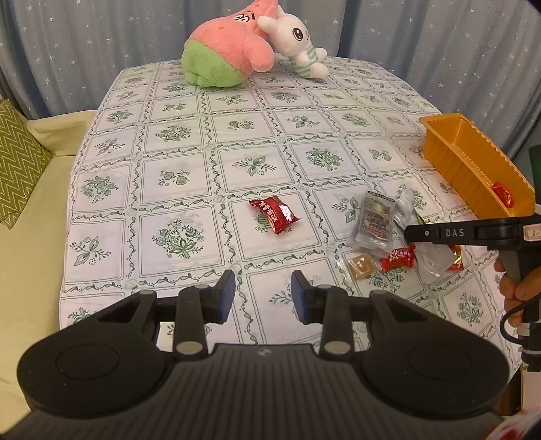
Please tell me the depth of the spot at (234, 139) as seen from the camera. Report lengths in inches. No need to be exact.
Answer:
Estimated at 13 in.
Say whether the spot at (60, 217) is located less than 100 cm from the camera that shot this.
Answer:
yep
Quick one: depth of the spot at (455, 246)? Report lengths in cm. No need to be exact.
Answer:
I'd estimate 24 cm.
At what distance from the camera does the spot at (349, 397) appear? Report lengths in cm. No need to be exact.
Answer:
About 4 cm from the camera.
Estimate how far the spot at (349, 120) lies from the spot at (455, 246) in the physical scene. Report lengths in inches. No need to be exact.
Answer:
Close to 11 in.
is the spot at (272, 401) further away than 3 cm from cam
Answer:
yep
